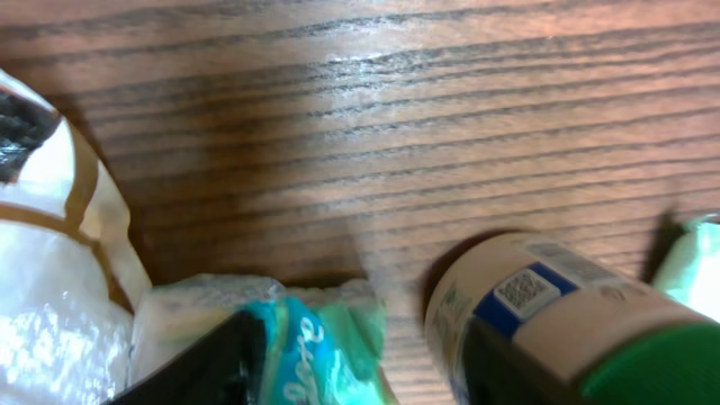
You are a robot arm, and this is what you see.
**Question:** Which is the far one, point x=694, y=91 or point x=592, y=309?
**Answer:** point x=694, y=91

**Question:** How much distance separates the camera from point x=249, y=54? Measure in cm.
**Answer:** 10.4

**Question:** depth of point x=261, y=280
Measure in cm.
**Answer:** 11.8

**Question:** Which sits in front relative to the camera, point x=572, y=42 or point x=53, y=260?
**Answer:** point x=53, y=260

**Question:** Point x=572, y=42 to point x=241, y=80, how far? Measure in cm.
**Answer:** 10.9

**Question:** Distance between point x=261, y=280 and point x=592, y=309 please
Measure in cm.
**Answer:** 9.3

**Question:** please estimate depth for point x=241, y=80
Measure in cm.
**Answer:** 10.6

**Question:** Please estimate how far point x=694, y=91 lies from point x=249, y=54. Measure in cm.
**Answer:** 16.2

